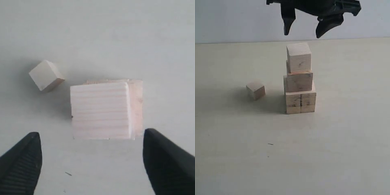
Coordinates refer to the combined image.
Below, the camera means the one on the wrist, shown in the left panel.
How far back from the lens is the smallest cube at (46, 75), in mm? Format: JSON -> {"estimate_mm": 350}
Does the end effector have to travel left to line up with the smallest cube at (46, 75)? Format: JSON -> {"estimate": true}
